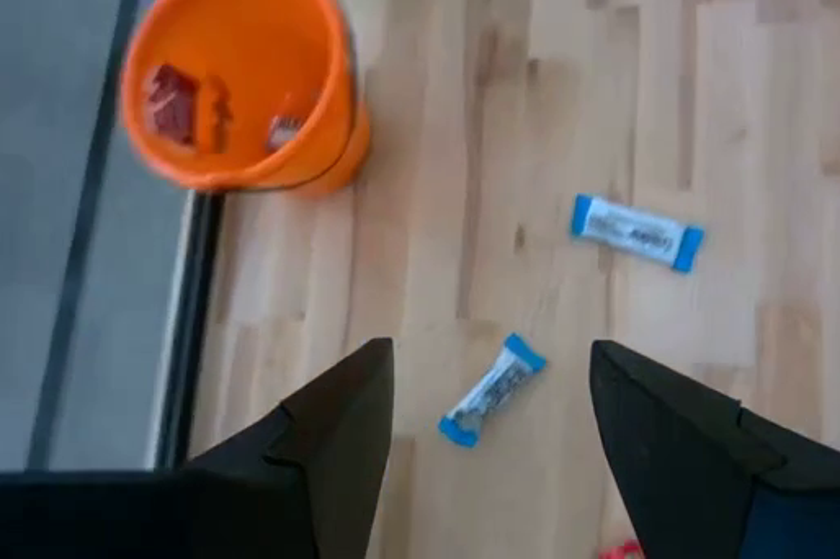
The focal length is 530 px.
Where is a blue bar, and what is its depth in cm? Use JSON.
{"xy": [491, 389], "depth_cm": 39.4}
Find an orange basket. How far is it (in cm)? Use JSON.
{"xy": [237, 76], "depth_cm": 43.9}
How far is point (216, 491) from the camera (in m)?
0.039
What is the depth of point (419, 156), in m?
0.454
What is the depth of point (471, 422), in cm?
39.5
